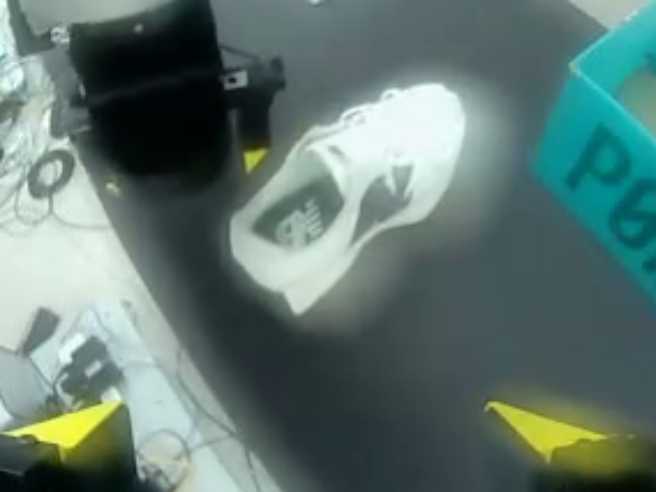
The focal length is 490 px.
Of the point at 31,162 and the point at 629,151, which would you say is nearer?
the point at 629,151

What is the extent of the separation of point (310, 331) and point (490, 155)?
0.27m

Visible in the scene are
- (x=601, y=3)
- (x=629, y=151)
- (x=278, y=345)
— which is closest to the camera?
(x=629, y=151)

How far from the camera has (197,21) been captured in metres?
0.20

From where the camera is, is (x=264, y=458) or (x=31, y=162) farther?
(x=31, y=162)

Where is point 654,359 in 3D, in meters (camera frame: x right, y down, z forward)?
(0.333, 0.116, 0.406)

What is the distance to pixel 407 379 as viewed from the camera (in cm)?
42.7

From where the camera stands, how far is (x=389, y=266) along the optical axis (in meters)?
0.47

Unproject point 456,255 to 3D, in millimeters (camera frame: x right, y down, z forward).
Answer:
(126, 9, 471)

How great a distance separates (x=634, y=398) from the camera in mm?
394

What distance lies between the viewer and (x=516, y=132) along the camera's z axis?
0.52 m

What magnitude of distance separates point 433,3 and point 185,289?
20.03 inches

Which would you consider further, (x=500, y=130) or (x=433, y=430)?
(x=500, y=130)

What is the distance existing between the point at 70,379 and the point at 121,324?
7.83 inches

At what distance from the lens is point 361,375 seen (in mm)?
432

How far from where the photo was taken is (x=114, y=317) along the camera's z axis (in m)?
1.17

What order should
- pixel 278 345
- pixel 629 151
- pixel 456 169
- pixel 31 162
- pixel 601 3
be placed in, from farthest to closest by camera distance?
pixel 601 3
pixel 31 162
pixel 456 169
pixel 278 345
pixel 629 151

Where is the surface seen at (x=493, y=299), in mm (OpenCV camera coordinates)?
(159, 51, 450)

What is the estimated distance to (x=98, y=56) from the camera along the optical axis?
192mm

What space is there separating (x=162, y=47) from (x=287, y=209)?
0.26 meters

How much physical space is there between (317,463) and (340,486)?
3.0 centimetres

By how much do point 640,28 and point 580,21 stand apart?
168 millimetres

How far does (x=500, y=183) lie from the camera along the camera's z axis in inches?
19.67
